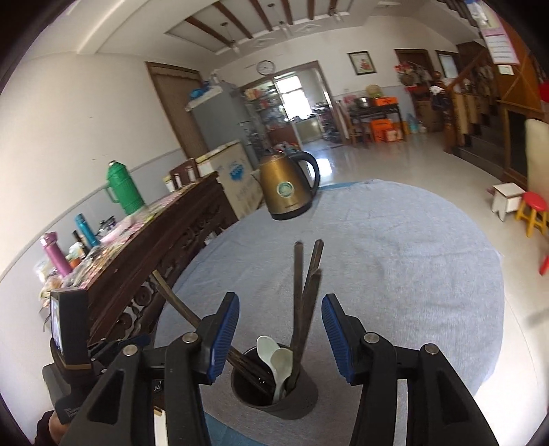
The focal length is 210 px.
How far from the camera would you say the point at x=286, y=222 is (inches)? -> It's about 27.4 in away.
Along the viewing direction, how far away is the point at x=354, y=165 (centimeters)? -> Close to 279.2 cm.
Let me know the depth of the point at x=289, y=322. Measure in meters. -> Somewhere near 0.365 m.
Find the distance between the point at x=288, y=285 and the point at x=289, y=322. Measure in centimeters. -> approx 10.0 cm
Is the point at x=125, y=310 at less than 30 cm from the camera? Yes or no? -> no
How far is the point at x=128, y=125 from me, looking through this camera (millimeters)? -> 1491 mm from the camera.
